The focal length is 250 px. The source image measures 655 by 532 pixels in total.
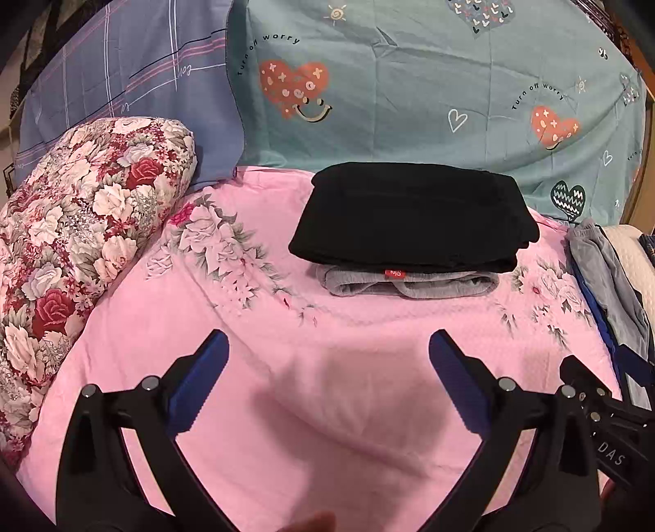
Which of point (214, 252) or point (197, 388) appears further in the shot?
point (214, 252)

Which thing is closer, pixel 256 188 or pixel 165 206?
pixel 165 206

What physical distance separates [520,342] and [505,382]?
0.27m

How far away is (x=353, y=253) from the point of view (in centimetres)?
23.5

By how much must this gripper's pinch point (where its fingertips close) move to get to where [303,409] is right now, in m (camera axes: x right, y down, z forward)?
(-0.021, 0.102, 0.070)

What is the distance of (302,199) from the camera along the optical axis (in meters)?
0.43

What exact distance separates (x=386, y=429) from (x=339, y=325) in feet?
0.41

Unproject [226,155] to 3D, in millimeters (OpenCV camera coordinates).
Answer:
(-204, -213, 448)

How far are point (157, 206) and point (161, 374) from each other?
0.29 meters

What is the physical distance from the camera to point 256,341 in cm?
25.3

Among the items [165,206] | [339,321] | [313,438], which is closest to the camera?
[313,438]

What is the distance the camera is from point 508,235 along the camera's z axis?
0.23 meters

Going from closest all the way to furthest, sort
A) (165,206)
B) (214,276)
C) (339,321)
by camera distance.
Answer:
(339,321), (214,276), (165,206)

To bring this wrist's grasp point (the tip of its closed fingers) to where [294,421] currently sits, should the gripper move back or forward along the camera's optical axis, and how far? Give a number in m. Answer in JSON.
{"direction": "forward", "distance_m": 0.060}

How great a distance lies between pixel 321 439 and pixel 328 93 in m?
0.54

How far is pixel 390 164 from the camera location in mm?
322

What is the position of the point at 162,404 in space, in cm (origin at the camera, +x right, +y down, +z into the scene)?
(-5.3, 4.6, 5.8)

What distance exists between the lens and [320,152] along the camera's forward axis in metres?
0.52

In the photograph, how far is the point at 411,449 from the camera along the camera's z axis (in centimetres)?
16.9

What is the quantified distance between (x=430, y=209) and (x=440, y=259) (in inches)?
2.47

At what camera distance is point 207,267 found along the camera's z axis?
1.077 ft

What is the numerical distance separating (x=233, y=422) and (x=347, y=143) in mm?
517

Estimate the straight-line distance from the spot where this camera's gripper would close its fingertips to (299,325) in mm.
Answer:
148

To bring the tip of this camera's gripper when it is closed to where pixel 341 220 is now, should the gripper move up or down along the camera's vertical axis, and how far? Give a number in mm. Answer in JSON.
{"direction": "up", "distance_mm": 74}

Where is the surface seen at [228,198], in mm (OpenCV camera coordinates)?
(-187, -117, 438)

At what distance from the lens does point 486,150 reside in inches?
16.25

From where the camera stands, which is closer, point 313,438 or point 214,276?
point 313,438
